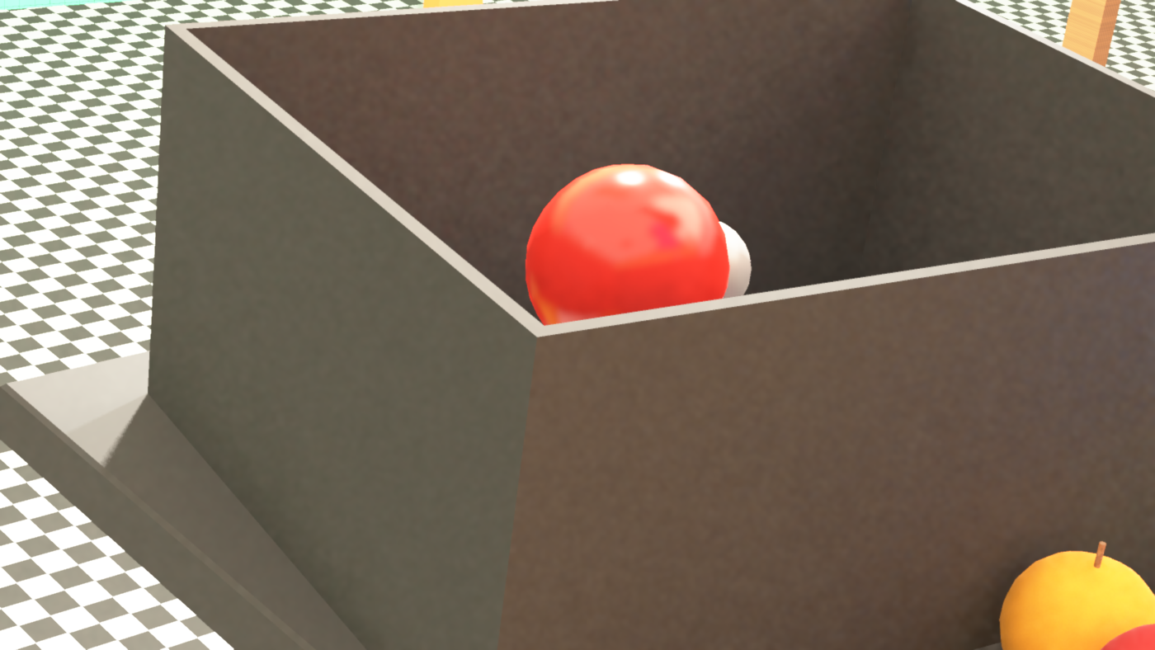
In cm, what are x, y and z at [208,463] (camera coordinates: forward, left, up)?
(94.5, 15.4, -5.8)

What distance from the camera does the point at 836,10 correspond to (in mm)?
1104

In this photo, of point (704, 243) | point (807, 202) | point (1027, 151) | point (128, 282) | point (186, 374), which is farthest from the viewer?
point (128, 282)

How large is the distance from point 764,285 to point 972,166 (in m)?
0.125

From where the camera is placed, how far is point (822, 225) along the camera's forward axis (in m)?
1.161

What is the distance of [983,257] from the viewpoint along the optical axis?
110.6 centimetres

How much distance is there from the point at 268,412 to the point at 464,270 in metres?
0.176

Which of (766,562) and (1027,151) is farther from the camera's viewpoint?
(1027,151)

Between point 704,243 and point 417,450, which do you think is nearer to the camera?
point 417,450

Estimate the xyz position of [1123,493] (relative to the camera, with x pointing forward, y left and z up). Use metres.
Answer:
(0.896, -0.216, -0.067)

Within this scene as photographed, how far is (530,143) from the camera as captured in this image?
1039 millimetres

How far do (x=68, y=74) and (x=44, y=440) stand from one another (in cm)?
278.6

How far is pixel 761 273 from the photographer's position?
115.3cm

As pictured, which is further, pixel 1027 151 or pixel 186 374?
pixel 1027 151

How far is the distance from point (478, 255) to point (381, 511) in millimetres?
262

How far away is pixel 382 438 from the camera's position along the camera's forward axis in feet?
2.631

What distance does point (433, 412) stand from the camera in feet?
2.513

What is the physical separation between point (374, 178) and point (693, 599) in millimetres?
297

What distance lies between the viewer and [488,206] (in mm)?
1043

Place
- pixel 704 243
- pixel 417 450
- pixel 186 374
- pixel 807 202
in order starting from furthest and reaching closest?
pixel 807 202 > pixel 186 374 > pixel 704 243 > pixel 417 450

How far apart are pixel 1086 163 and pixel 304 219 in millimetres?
394

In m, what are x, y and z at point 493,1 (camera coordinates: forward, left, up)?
(4.284, 0.159, 0.613)

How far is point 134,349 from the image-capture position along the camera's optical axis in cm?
280.8
